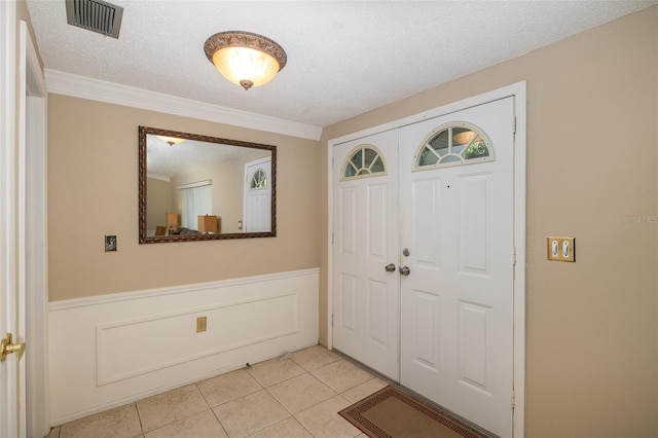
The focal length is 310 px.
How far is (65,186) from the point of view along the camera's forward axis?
2098mm

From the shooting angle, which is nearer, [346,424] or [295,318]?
[346,424]

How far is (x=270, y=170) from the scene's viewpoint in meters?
3.04

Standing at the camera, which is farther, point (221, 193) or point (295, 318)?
point (295, 318)

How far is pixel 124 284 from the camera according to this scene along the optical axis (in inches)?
90.9

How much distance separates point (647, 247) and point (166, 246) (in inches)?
118

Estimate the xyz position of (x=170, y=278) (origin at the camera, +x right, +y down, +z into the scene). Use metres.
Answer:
(-1.30, 0.48, 2.50)

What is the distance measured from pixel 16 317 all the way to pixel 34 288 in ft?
3.00

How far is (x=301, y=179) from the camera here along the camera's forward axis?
10.8 ft

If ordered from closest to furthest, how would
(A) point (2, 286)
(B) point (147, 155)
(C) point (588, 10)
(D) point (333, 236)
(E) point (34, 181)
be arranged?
(A) point (2, 286), (C) point (588, 10), (E) point (34, 181), (B) point (147, 155), (D) point (333, 236)

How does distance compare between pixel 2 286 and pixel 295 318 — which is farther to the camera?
pixel 295 318

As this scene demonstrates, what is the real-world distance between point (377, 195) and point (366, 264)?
25.7 inches

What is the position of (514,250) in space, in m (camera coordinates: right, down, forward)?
(1.13, 0.19, 1.85)

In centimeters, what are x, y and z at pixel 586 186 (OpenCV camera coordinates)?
(135, -17, 160)

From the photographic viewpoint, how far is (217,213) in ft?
8.91

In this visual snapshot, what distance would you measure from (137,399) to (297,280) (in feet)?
5.33

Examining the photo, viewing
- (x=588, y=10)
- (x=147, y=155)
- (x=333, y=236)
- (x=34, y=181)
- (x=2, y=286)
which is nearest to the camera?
(x=2, y=286)

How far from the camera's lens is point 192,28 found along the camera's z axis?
60.8 inches

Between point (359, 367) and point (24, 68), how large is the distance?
3009 mm

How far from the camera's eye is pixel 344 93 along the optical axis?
2365mm

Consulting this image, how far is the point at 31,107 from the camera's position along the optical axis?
74.3 inches

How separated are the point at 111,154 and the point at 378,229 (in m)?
2.18

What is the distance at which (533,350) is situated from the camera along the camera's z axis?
5.88 ft
